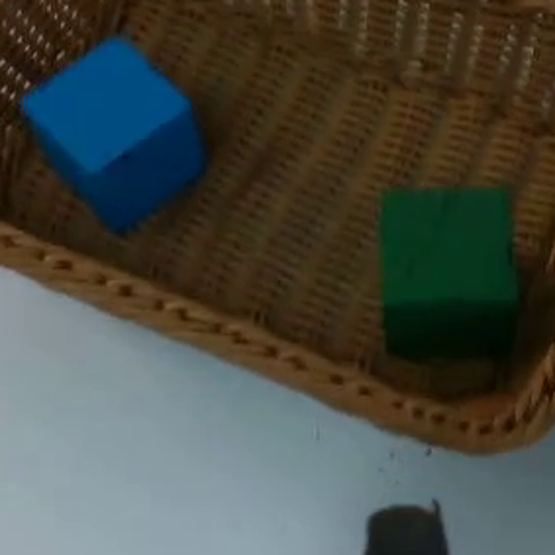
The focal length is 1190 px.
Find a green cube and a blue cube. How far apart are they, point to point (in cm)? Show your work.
Green cube: at (448, 261), depth ≈ 42.9 cm
Blue cube: at (116, 130), depth ≈ 46.6 cm
Difference in the image plane ≈ 13.6 cm
Depth difference = 46.6 - 42.9 = 3.7 cm
Total distance = √(difference in the image plane² + depth difference²) = √(13.6² + 3.7²) = 14.1 cm
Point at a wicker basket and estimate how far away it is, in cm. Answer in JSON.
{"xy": [352, 61], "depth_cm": 53.3}
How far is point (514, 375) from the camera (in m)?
0.450
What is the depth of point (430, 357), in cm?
46.3
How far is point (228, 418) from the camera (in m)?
0.476
